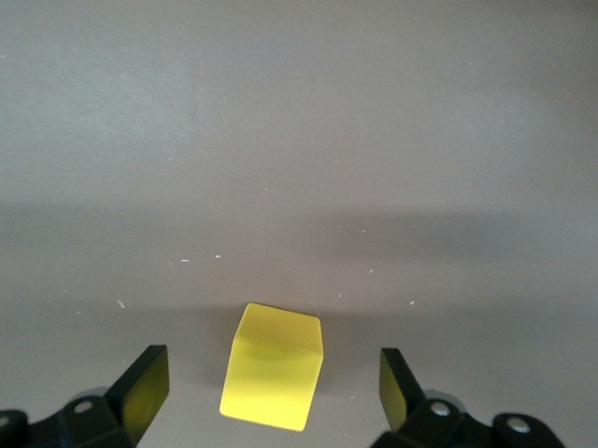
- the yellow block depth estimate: 19.4cm
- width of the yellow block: 4.9cm
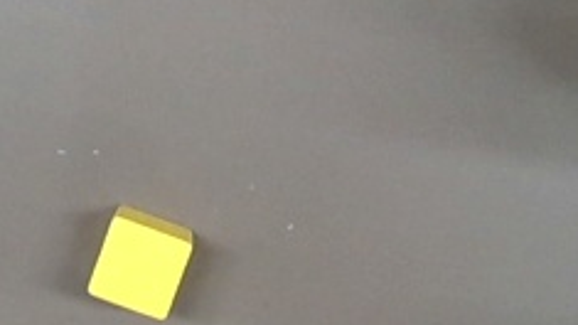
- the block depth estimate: 55.7cm
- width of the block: 5.0cm
